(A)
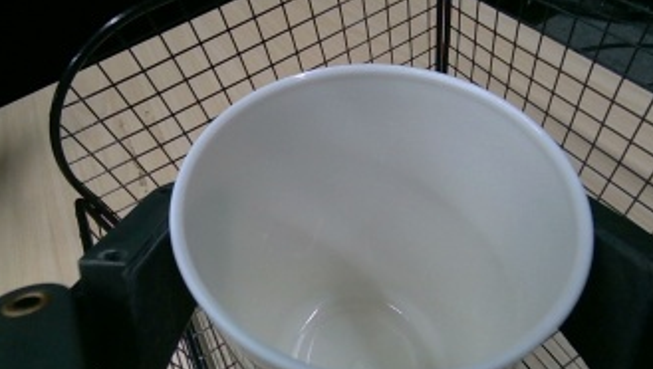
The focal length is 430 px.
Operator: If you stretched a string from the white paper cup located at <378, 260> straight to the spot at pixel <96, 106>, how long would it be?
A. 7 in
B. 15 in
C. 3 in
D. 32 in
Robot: B. 15 in
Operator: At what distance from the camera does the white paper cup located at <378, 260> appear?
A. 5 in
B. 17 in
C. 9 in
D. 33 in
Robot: A. 5 in
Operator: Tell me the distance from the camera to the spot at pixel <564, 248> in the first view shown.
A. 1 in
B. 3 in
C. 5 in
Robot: B. 3 in
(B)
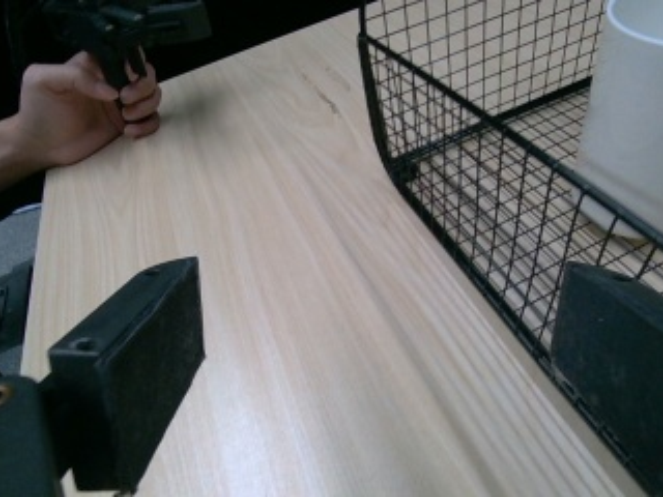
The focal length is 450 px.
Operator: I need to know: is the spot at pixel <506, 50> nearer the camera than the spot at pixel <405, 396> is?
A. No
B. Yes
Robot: A. No
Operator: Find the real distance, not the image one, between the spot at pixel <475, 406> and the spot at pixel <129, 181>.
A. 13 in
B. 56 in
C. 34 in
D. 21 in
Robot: A. 13 in
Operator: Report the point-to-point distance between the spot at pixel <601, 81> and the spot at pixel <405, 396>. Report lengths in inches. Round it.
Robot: 6 in
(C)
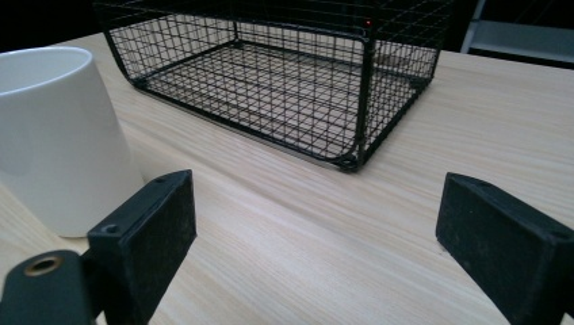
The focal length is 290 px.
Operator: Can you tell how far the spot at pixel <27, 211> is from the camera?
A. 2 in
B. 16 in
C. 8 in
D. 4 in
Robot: C. 8 in
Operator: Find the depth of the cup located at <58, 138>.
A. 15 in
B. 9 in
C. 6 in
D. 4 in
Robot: C. 6 in
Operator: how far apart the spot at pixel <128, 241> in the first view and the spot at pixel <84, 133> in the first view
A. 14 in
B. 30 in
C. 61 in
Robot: A. 14 in
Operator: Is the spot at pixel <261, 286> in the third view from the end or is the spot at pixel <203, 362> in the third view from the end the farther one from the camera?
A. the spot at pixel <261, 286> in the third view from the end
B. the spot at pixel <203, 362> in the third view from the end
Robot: B. the spot at pixel <203, 362> in the third view from the end
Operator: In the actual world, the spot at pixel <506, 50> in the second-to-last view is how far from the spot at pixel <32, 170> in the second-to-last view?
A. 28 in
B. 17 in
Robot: B. 17 in
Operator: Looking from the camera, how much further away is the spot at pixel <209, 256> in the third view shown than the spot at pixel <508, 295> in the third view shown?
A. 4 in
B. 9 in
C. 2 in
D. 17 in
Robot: A. 4 in
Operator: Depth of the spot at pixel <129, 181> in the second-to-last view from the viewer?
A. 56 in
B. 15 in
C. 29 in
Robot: B. 15 in
